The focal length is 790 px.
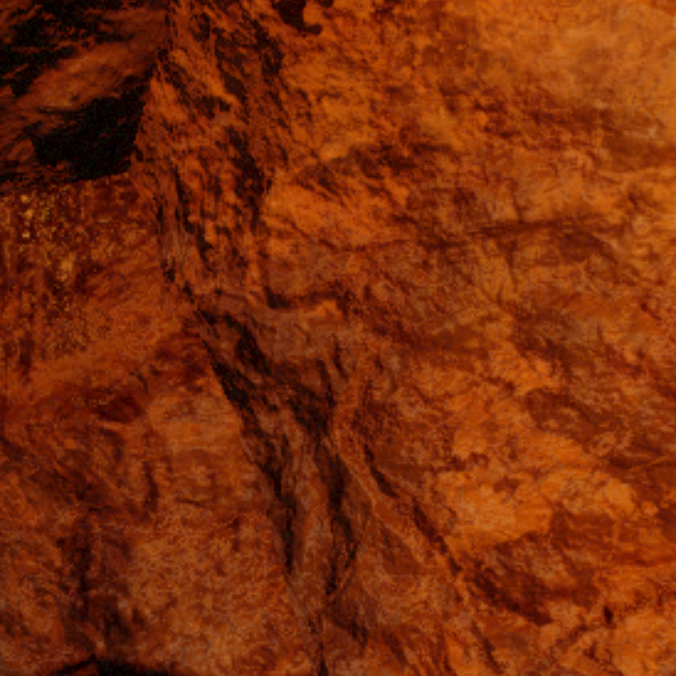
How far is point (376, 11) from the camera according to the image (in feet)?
4.38

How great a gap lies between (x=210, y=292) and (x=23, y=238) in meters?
0.45

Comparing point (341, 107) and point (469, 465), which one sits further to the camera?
point (341, 107)

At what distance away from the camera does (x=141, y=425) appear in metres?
1.73

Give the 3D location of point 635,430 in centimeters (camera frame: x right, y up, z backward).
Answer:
(41, -14, -122)

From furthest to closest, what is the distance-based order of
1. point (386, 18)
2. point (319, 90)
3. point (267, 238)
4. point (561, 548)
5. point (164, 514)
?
point (164, 514) → point (267, 238) → point (319, 90) → point (386, 18) → point (561, 548)

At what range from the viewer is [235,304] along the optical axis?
1.66 m

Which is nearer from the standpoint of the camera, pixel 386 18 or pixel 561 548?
pixel 561 548

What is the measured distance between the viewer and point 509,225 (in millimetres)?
1373

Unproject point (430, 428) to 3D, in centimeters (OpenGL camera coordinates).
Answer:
(15, -16, -140)

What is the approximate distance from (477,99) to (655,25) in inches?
9.5

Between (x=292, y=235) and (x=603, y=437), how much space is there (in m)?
0.66

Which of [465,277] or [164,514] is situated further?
[164,514]

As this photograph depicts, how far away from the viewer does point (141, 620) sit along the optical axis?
62.5 inches

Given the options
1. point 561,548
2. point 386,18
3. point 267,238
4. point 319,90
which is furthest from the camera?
point 267,238

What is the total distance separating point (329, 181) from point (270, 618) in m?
0.84

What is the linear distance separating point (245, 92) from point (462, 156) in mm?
419

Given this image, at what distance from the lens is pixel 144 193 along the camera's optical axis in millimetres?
1792

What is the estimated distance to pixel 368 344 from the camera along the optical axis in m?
1.51

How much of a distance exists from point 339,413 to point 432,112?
54 cm

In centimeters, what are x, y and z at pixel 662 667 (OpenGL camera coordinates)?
(44, -46, -114)

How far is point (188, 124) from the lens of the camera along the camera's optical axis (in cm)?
163

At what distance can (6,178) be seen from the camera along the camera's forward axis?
5.54 ft
